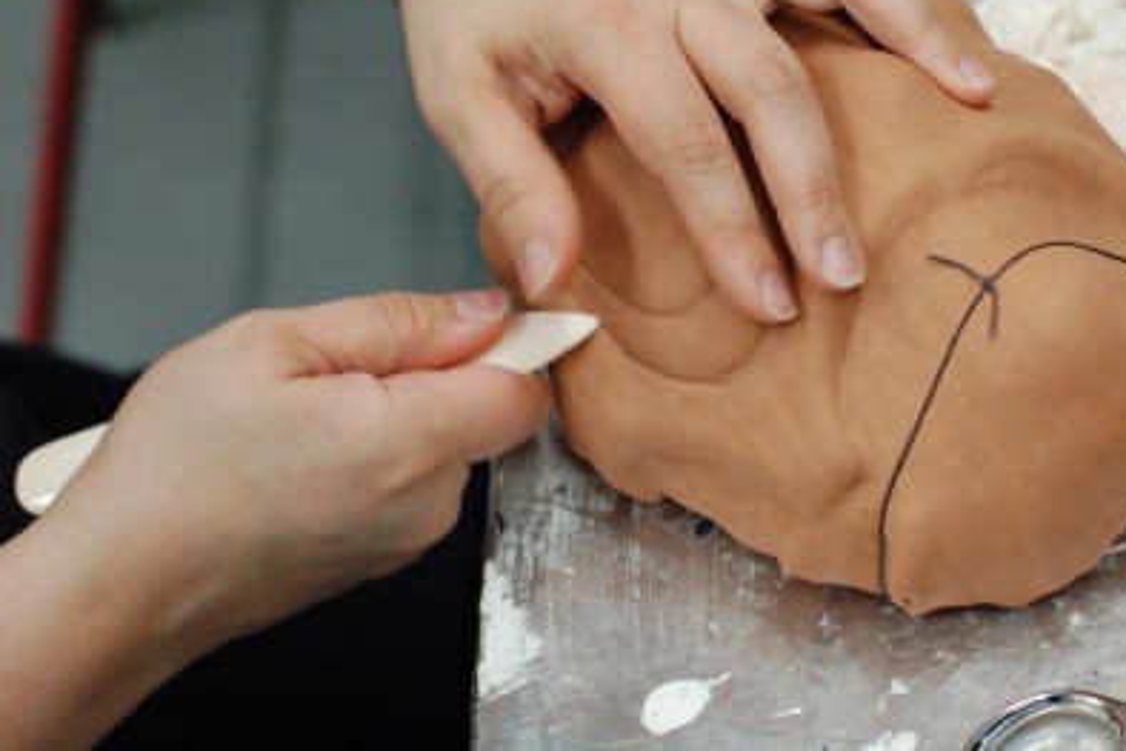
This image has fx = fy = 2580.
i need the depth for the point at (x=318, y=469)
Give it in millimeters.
approx. 642 mm
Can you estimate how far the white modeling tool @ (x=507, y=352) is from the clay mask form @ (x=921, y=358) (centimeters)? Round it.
approx. 11 cm
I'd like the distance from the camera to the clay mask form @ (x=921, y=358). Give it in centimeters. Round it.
approx. 66 cm
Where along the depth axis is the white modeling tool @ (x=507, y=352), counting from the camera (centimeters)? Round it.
approx. 68 cm
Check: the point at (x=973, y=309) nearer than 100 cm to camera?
yes
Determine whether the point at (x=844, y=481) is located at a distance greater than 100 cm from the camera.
no
